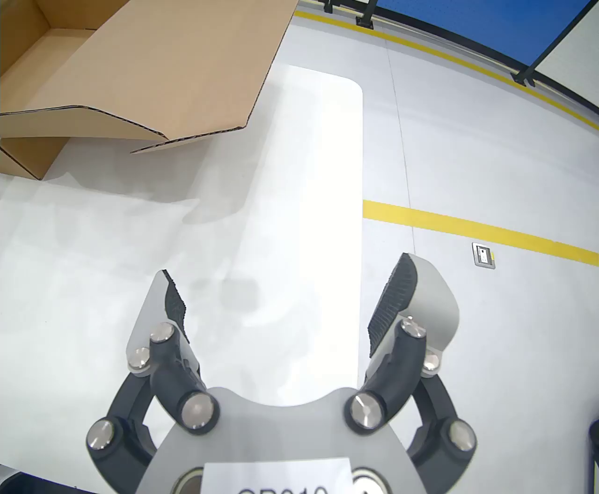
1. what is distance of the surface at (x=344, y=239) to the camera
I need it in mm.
244
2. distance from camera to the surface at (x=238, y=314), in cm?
20.3
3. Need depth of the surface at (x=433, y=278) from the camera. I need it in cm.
8.4
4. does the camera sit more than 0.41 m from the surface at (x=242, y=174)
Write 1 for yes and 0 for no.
0
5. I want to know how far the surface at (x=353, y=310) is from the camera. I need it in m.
0.218
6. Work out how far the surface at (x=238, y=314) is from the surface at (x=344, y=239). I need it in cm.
13.1
